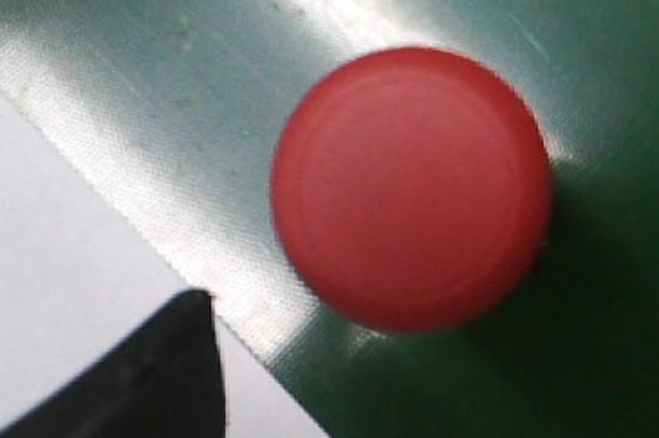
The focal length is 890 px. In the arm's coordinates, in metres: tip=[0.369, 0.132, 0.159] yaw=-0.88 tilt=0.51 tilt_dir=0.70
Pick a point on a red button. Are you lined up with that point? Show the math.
Red button: pixel (412, 181)
Going straight down, the gripper lands at: (484, 309)
Error right in the picture ≈ -0.008 m
Error up in the picture ≈ 0.022 m
Picture right, in the arm's axes = (cos(yaw), sin(yaw)) = (cos(-0.88), sin(-0.88)) = (0.637, -0.771)
Picture up, in the arm's axes = (-sin(yaw), cos(yaw)) = (0.771, 0.637)
Move = error right * picture right + error up * picture up = -0.008 * (0.637, -0.771) + 0.022 * (0.771, 0.637) = (0.012, 0.020) m
Goal = tip + move = (0.369, 0.132) + (0.012, 0.020) = (0.381, 0.152) m
Distance to move = sqrt(0.012^2 + 0.020^2) = 0.023 m
Lined up (within 0.02 m)? 0.023 >= 0.02, so no
